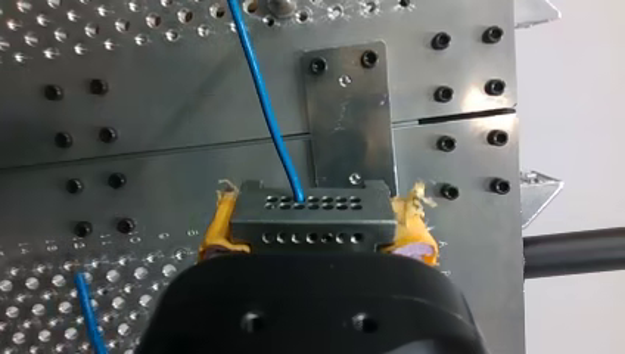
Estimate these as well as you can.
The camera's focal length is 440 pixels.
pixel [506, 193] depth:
10.9 inches
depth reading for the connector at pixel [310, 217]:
4.6 inches
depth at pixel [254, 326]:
3.0 inches
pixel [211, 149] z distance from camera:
11.3 inches
